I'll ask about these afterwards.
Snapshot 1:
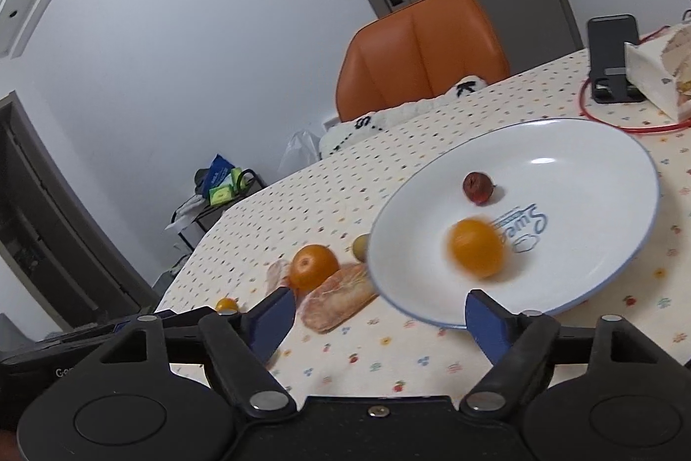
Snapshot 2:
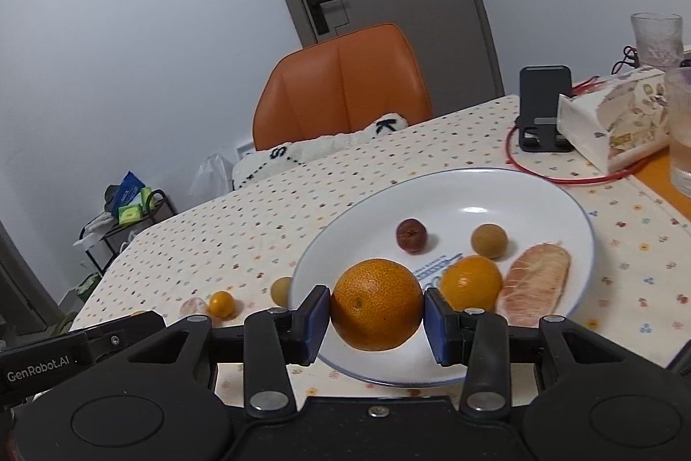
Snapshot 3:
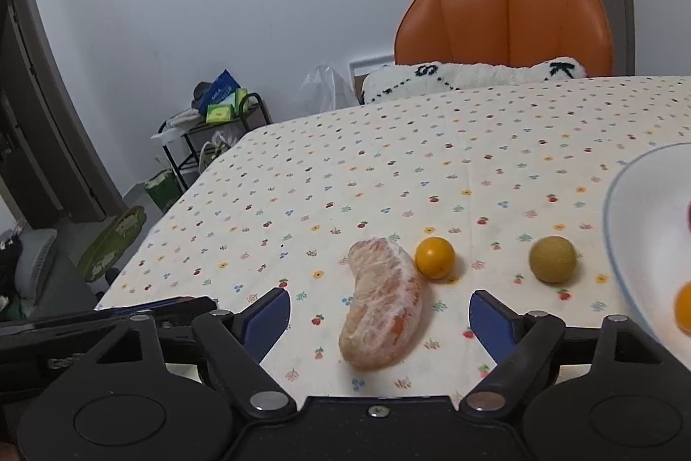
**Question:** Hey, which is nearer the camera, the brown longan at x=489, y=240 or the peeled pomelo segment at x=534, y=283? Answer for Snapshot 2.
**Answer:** Should be the peeled pomelo segment.

